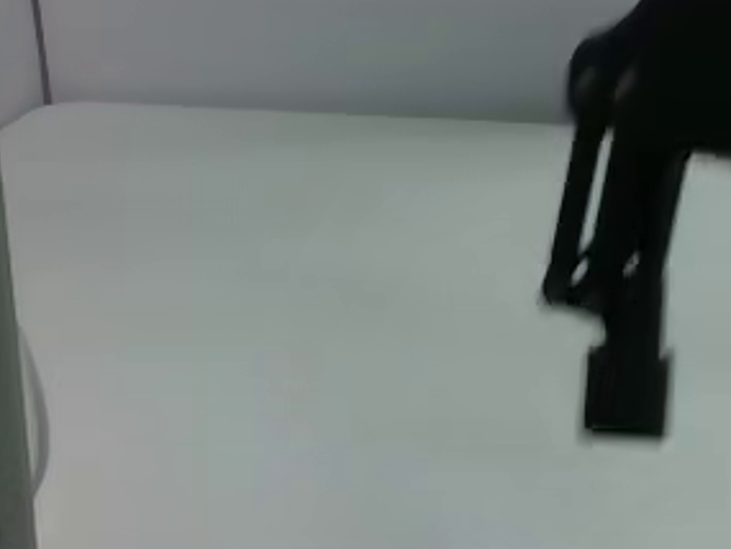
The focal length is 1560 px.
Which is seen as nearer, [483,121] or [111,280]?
[111,280]

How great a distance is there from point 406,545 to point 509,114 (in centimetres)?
42.5

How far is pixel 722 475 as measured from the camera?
0.460m

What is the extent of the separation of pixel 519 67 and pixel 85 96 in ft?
0.761

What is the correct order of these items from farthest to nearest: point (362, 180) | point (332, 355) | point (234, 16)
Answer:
point (234, 16)
point (362, 180)
point (332, 355)

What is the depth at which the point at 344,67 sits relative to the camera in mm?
822

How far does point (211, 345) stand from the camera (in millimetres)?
554

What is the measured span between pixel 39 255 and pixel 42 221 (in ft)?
0.126

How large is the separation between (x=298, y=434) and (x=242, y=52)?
14.80 inches

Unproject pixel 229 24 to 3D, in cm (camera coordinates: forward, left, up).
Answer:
(82.1, 7.1, 13.0)

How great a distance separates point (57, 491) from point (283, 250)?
0.646 feet

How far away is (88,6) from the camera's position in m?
0.826

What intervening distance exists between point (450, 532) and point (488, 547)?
13 mm

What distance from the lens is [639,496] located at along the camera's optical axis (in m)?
0.450

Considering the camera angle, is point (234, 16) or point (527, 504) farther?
point (234, 16)

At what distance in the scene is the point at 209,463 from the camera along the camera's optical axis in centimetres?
47.6

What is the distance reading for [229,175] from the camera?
0.725 metres

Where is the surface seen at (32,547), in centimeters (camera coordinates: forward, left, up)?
(30.9, 6.6, -5.4)

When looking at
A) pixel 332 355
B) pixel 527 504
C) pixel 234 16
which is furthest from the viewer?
pixel 234 16

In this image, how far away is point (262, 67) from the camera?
82.8cm

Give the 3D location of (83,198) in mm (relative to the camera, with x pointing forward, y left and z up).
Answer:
(701, 125, 34)

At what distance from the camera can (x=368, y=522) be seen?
1.449 ft
